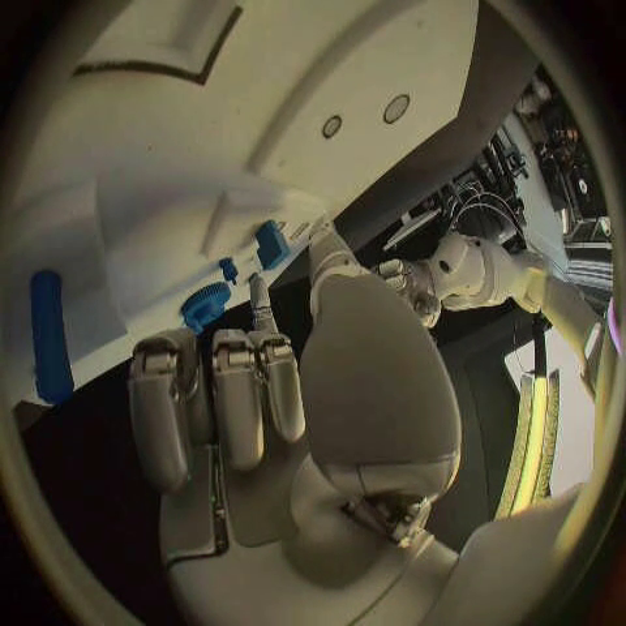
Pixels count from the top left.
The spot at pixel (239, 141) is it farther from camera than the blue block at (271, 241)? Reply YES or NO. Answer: NO
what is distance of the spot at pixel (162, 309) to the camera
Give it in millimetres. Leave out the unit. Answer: 135
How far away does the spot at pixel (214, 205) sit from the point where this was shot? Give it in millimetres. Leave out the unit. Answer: 84
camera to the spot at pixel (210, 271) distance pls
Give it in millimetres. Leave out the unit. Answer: 146
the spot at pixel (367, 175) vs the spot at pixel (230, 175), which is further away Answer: spot at pixel (367, 175)
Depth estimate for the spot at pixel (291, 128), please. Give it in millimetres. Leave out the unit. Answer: 63
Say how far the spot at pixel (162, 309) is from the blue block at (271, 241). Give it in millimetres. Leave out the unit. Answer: 122
